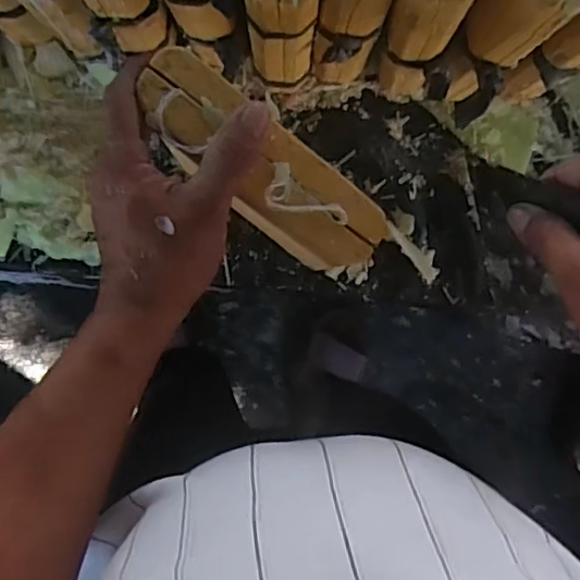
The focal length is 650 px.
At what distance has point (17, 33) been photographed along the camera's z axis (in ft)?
1.738

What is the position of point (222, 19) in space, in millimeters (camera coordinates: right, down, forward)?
(-51, -207, 496)

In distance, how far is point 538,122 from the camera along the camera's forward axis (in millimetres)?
589

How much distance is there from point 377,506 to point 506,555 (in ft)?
0.170

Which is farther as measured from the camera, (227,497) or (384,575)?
(227,497)

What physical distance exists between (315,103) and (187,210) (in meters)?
0.277

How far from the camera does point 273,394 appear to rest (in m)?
1.350

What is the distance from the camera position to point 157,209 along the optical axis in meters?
0.345

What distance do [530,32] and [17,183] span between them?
42.8 cm

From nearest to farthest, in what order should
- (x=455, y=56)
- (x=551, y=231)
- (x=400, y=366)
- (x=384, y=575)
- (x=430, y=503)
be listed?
(x=384, y=575)
(x=430, y=503)
(x=551, y=231)
(x=455, y=56)
(x=400, y=366)

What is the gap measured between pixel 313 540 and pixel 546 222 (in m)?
0.218

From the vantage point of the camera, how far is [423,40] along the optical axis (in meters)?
0.437

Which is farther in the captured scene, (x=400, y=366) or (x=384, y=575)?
(x=400, y=366)

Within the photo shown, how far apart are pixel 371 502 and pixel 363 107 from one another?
0.412 m

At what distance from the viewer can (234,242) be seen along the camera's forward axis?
1.944 feet

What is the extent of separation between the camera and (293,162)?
0.368 m

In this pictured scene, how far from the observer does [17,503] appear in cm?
31.5

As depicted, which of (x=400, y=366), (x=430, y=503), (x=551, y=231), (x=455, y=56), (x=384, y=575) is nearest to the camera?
(x=384, y=575)

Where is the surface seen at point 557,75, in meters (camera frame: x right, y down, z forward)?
(0.201, -0.161, 0.488)

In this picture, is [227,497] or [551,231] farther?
[551,231]

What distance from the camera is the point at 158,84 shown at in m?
0.363

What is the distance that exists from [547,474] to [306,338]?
606 mm

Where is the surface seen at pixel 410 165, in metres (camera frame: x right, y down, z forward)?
(0.110, -0.113, 0.594)
